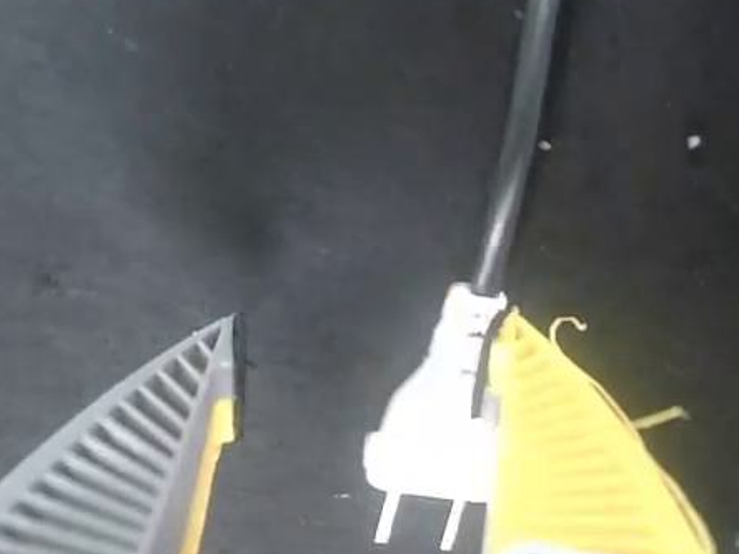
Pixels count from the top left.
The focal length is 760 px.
Prompt: Tell me the distance from the viewpoint to the spot at 581,218.
1. 12.1 cm
2. 5.8 cm
Response: 1

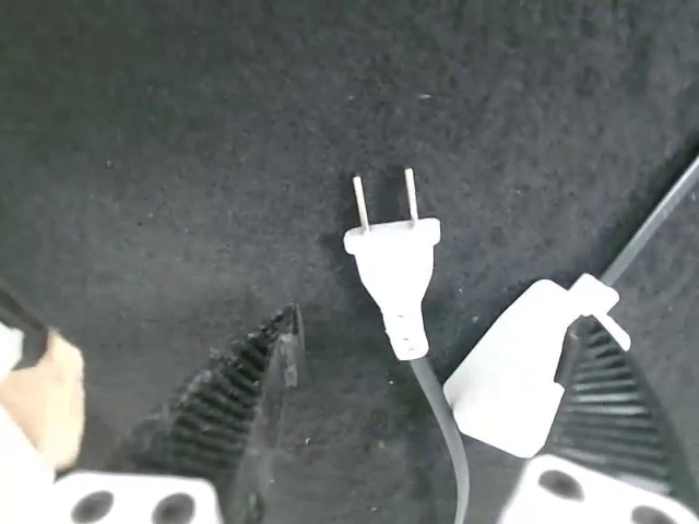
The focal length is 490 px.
Prompt: Tell me the distance from the viewpoint to the cloth near 164,108.
1. 4.1 cm
2. 6.9 cm
3. 11.7 cm
Response: 3

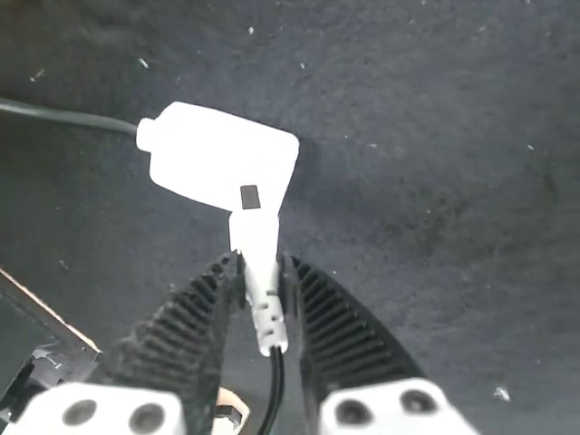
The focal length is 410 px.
Prompt: Tell me the distance from the viewpoint to the spot at 87,63.
1. 9.2 cm
2. 37.6 cm
3. 23.5 cm
4. 14.7 cm
Response: 4

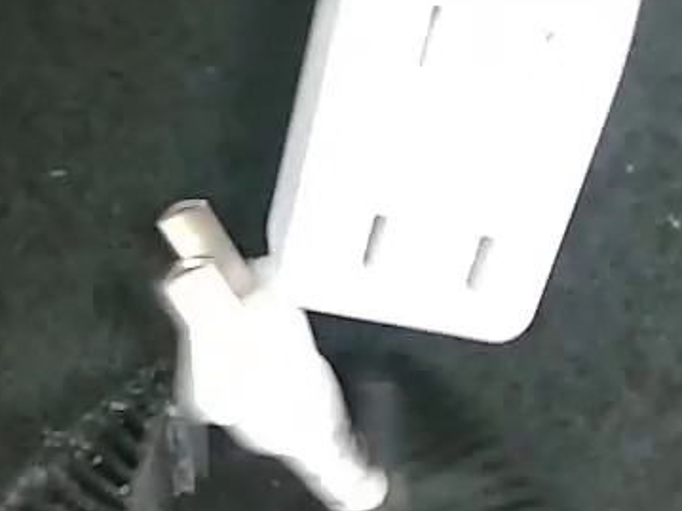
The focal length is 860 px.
Prompt: Tell me the distance from the viewpoint to the white outlet socket near 462,90.
1. 3.2 cm
2. 9.3 cm
3. 5.5 cm
Response: 2

